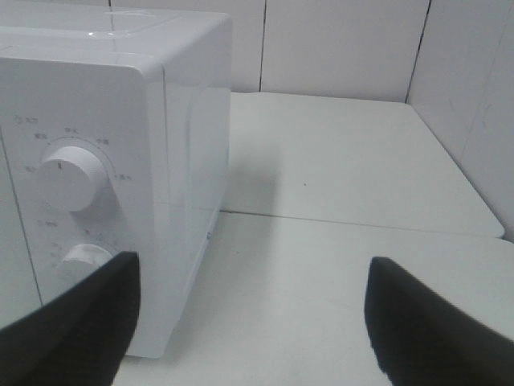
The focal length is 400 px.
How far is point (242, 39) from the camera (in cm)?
92.0
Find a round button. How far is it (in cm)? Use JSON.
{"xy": [72, 177], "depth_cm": 23.6}
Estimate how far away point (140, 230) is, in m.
0.27
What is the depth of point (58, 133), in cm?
24.0
